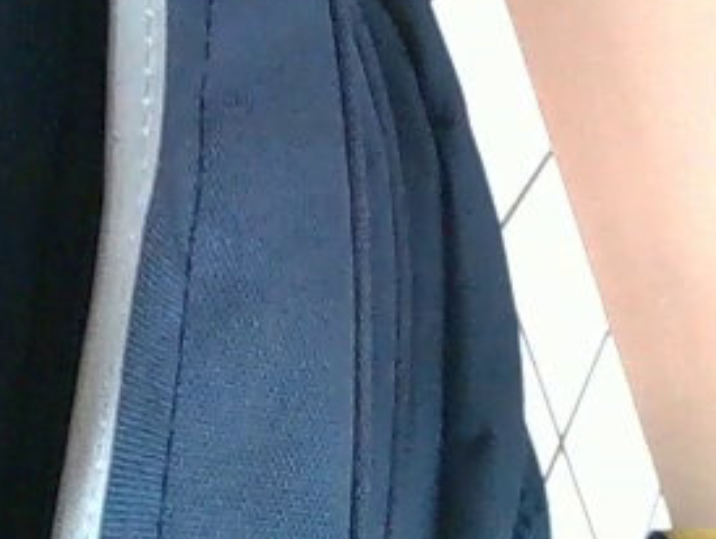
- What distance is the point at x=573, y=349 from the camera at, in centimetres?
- 49.4 cm.
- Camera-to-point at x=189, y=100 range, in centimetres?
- 12.5 cm.
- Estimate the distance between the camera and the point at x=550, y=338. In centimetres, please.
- 47.4 cm.
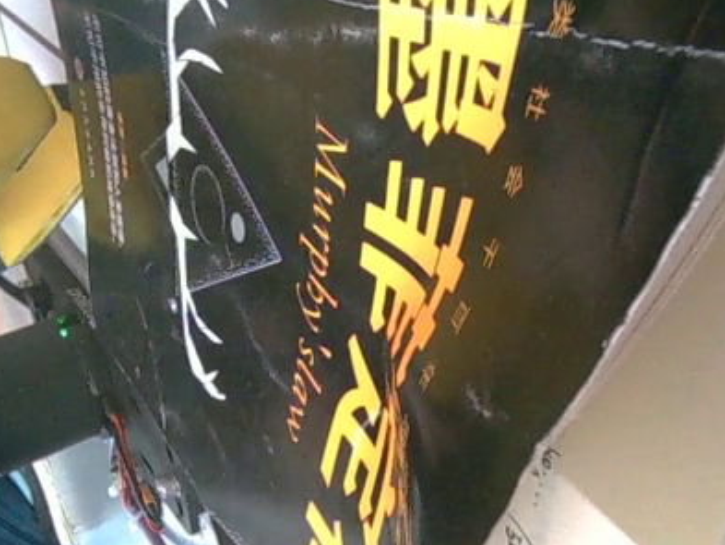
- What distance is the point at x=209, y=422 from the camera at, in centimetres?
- 18.5 cm.
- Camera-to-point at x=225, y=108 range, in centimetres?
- 14.0 cm.
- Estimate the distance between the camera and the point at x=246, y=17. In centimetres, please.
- 12.6 cm.
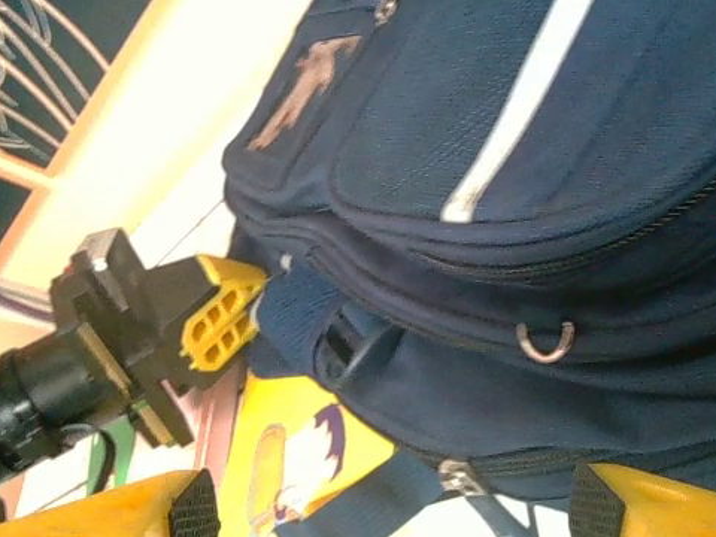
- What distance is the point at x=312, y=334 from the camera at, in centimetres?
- 23.9 cm.
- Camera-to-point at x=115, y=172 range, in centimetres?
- 67.2 cm.
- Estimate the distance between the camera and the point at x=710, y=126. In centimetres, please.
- 9.5 cm.
